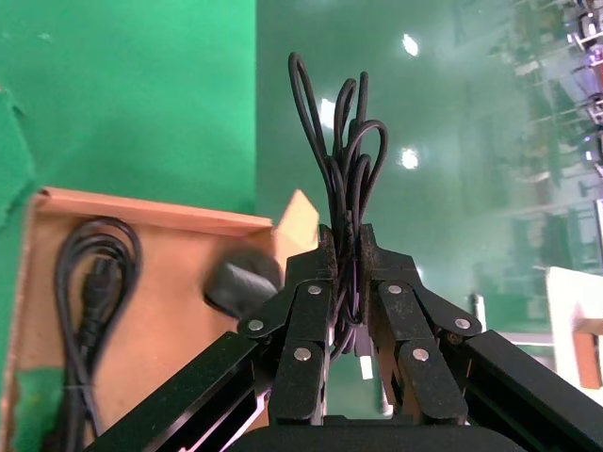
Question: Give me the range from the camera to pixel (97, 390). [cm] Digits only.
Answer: 29.6

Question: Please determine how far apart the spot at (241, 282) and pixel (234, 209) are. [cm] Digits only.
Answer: 8.6

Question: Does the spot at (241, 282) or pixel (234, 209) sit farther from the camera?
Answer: pixel (234, 209)

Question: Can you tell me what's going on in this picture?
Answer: A black gripper holds a bundled black cable above a shiny green floor, next to an open cardboard box with another coiled black cable and a blurry dark object inside.

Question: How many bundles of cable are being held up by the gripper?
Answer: One

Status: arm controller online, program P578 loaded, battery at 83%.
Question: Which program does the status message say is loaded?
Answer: Program P578 is loaded.

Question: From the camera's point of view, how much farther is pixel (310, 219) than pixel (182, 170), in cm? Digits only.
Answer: 11.3

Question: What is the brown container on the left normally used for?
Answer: Holding or packing items

